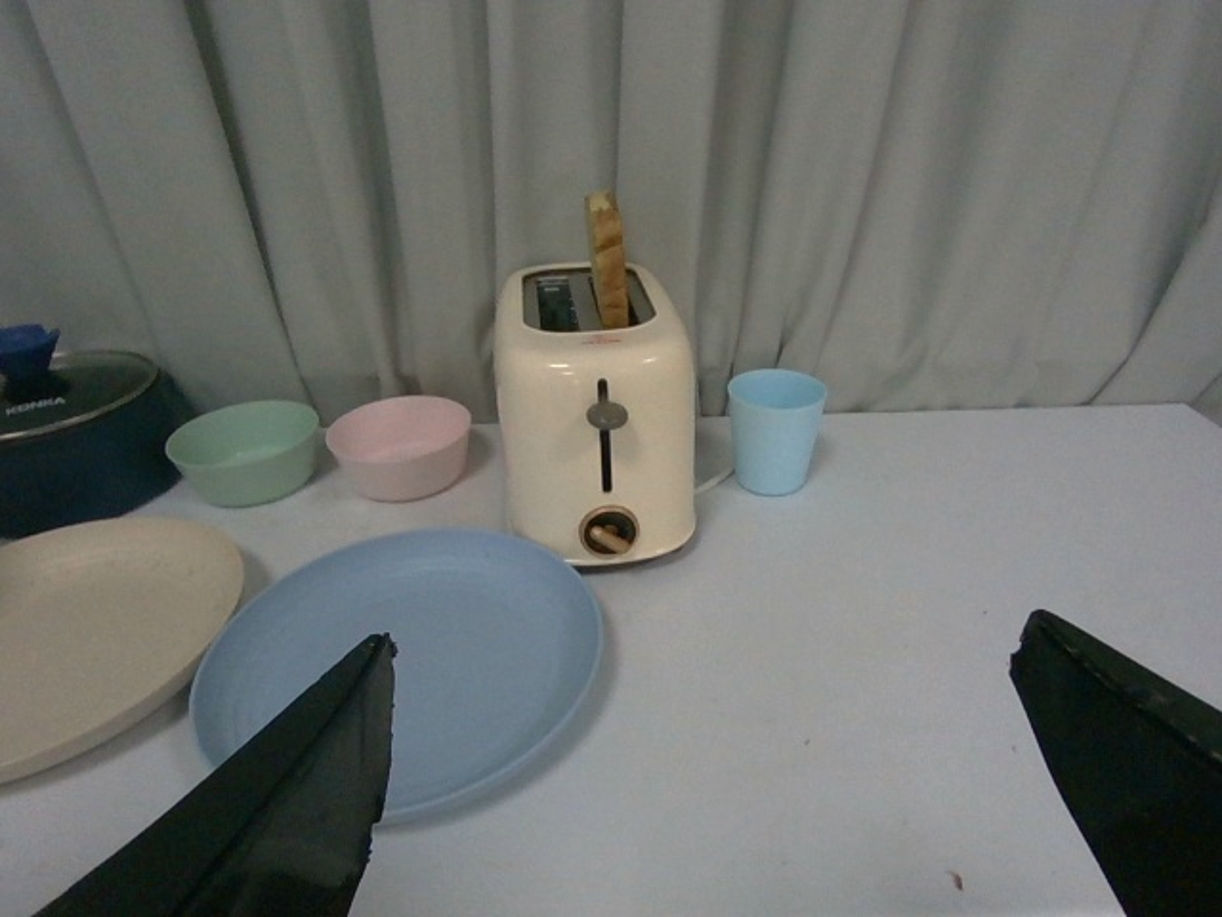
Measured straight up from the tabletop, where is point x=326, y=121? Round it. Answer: 27 centimetres.
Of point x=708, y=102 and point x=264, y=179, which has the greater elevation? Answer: Point x=708, y=102.
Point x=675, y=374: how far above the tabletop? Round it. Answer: 14 centimetres.
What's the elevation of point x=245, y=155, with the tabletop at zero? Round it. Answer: 25 centimetres.
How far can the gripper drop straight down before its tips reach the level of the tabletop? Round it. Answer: 26 centimetres.
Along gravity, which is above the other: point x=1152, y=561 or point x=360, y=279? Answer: Point x=360, y=279.
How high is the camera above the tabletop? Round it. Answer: 34 centimetres.
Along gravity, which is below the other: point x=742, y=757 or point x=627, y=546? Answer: Point x=742, y=757.
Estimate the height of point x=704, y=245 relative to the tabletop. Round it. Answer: 17 centimetres.
